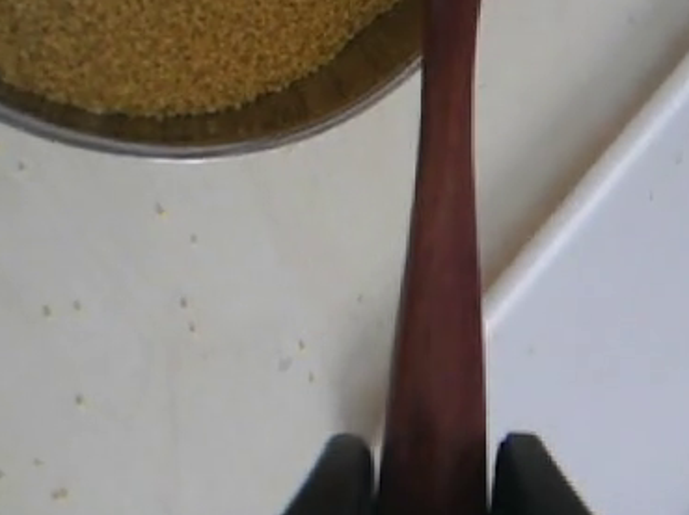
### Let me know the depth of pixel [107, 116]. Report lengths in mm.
181 millimeters

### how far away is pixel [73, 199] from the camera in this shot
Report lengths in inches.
9 inches

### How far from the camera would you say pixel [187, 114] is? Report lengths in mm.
190 millimeters

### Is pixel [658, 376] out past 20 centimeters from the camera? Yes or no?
yes

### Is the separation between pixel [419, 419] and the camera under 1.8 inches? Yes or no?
no

